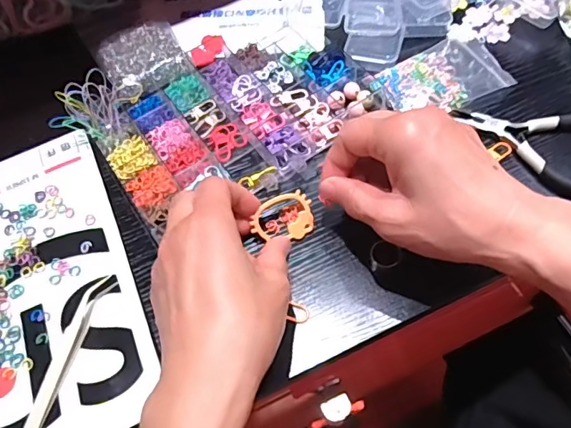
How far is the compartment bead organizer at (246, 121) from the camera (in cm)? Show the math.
Edges: (95, 59), (360, 104)
Real size: about 21.5 cm
Size in pixels = sqrt((360 - 95)^2 + (104 - 59)^2) = 269 px
Focal length: about 490 px
Depth = focal length * real size / size in pixels = 490 * 21.5 / 269 = 39.2 cm
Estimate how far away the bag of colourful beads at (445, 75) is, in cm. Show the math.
Edges: (389, 102), (493, 56)
Real size: about 9.2 cm
Size in pixels = sqrt((493 - 389)^2 + (102 - 56)^2) = 114 px
Depth = focal length * real size / size in pixels = 490 * 9.2 / 114 = 39.5 cm
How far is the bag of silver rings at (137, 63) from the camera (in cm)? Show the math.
Edges: (107, 77), (177, 39)
Real size: about 7.2 cm
Size in pixels = sqrt((177 - 107)^2 + (77 - 39)^2) = 80 px
Depth = focal length * real size / size in pixels = 490 * 7.2 / 80 = 44.1 cm
